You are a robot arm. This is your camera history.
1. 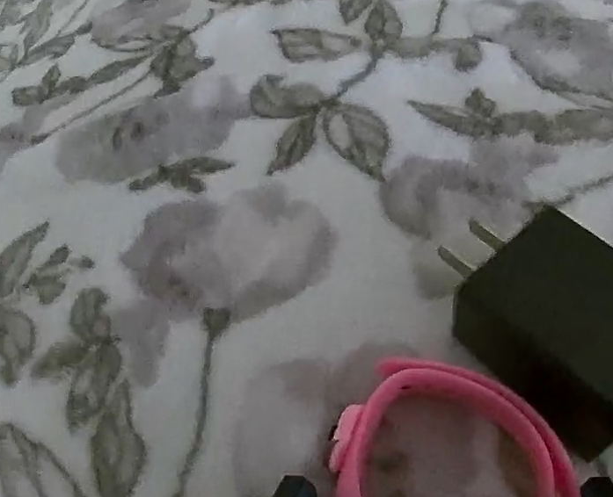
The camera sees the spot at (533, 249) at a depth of 123 mm.
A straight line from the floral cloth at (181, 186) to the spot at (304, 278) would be 59 mm long.
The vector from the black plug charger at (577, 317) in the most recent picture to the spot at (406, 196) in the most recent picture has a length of 72 mm.
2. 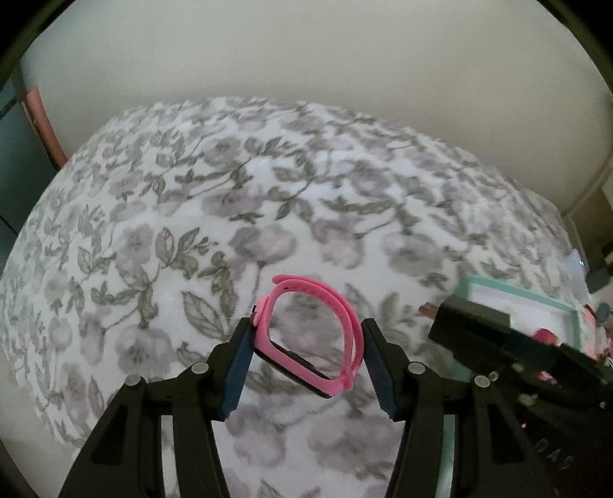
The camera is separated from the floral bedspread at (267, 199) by 261 mm.
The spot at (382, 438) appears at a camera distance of 154 mm.
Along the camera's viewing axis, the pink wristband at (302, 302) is 210 mm out.
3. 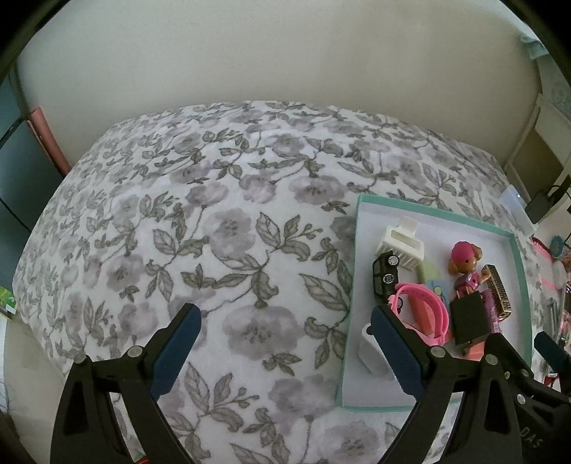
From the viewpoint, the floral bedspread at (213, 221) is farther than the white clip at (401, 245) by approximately 68 mm.
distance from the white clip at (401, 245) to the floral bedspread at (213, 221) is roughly 230 mm
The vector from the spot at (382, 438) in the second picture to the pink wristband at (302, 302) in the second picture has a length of 146 mm.
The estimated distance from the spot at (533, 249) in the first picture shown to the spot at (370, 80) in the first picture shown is 106 mm.
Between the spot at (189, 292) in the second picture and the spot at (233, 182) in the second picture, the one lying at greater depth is the spot at (233, 182) in the second picture.
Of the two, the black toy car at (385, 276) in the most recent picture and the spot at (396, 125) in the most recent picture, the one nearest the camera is the black toy car at (385, 276) in the most recent picture.
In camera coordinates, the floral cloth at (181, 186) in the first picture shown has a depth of 184 mm.
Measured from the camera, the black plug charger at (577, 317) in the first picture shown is 109 mm away.
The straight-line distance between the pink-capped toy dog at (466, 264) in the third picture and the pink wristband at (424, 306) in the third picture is 83 mm.
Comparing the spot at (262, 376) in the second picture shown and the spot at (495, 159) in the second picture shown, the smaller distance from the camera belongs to the spot at (262, 376) in the second picture shown.
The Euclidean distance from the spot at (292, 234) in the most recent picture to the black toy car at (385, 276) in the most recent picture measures 119 mm.
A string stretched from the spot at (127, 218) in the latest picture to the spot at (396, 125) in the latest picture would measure 566 mm.
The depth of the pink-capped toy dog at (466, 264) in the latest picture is 192 mm.
